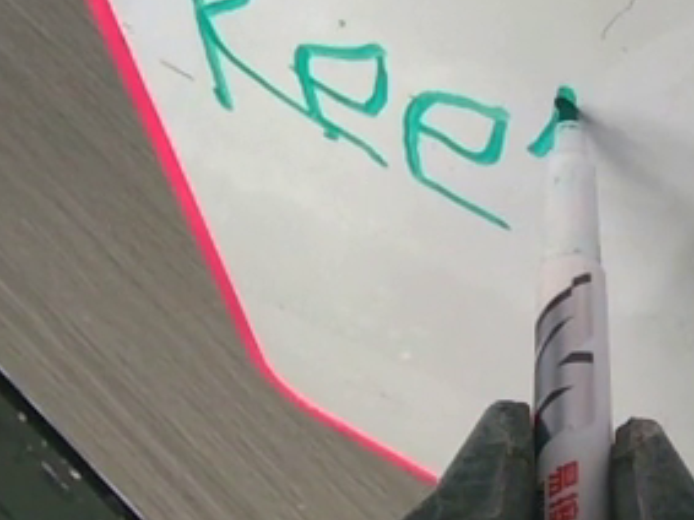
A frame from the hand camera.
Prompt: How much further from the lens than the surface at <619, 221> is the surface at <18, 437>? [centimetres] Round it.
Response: 29 centimetres.

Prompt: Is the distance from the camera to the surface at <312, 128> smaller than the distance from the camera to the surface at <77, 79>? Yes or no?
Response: Yes.

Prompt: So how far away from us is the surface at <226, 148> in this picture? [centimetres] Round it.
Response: Its depth is about 26 centimetres.

